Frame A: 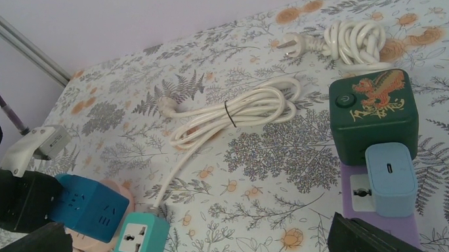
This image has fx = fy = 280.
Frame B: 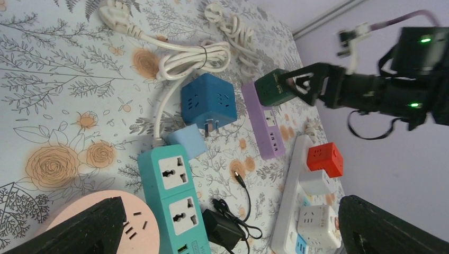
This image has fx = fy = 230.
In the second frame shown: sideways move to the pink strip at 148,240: 3.0 in to the left
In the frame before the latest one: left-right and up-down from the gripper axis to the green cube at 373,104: 4.9 in to the right, 0.1 in up
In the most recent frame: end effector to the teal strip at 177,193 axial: 5.1 in
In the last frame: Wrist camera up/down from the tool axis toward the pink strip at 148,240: down
